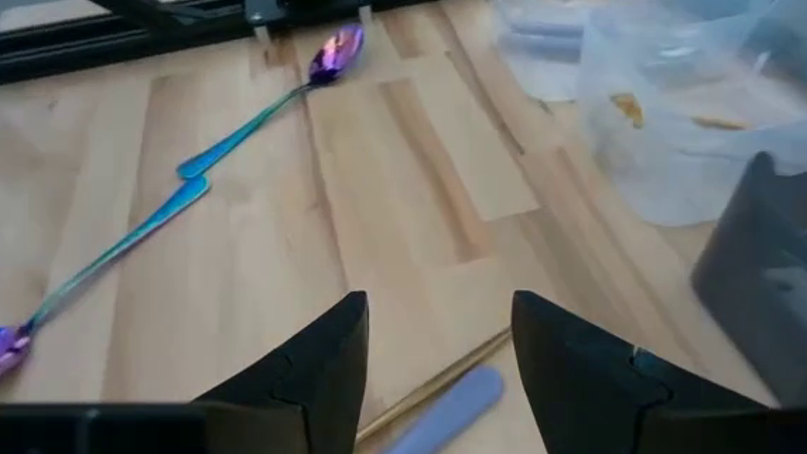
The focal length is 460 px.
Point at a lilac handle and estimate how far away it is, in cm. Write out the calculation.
Position in the image: (478, 389)
Edge pixels: (420, 418), (444, 444)
Apparent size = √((444 − 420)² + (444 − 418)²) = 35 px
Real size ≈ 1.6 cm
Distance = focal length × real size / apparent size = 460 × 1.6 / 35 = 21.0 cm
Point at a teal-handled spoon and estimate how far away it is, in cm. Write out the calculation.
Position in the image: (337, 57)
Edge pixels: (192, 178), (363, 33)
Apparent size = √((363 − 192)² + (178 − 33)²) = 224 px
Real size ≈ 19.0 cm
Distance = focal length × real size / apparent size = 460 × 19.0 / 224 = 39.0 cm
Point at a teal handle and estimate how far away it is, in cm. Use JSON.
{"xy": [195, 185], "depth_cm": 33.4}
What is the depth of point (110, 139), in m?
0.377
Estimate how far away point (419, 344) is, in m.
0.248
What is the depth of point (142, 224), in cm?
31.2
